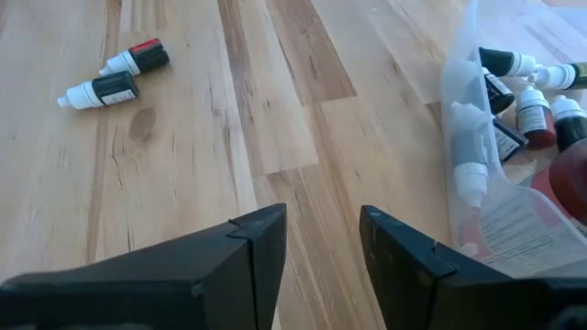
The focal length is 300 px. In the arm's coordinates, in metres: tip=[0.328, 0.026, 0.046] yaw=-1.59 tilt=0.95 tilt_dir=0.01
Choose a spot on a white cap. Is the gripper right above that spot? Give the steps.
White cap: at (471, 174)
Spot straight below the gripper: (324, 261)
Error right in the picture ≈ 0.079 m
Error up in the picture ≈ 0.040 m
Picture right, in the arm's axes = (cos(yaw), sin(yaw)) = (cos(-1.59), sin(-1.59)) = (-0.019, -1.000)
Picture up, in the arm's axes = (-sin(yaw), cos(yaw)) = (1.000, -0.019)
Move = error right × picture right + error up × picture up = 0.079 × (-0.019, -1.000) + 0.040 × (1.000, -0.019) = (0.038, -0.080) m
New position = tip + move = (0.328, 0.026) + (0.038, -0.080) = (0.366, -0.054) m
Distance to move = √(0.038² + (-0.080)²) = 0.089 m
Lined up (within 0.02 m)? 0.089 ≥ 0.02, so no
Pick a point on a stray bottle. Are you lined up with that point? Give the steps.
Stray bottle: at (533, 114)
Spot straight below the gripper: (324, 261)
Error right in the picture ≈ 0.134 m
Error up in the picture ≈ 0.086 m
Picture right, in the arm's axes = (cos(yaw), sin(yaw)) = (cos(-1.59), sin(-1.59)) = (-0.019, -1.000)
Picture up, in the arm's axes = (-sin(yaw), cos(yaw)) = (1.000, -0.019)
Move = error right × picture right + error up × picture up = 0.134 × (-0.019, -1.000) + 0.086 × (1.000, -0.019) = (0.083, -0.136) m
New position = tip + move = (0.328, 0.026) + (0.083, -0.136) = (0.411, -0.110) m
Distance to move = √(0.083² + (-0.136)²) = 0.159 m
Lined up (within 0.02 m)? 0.159 ≥ 0.02, so no
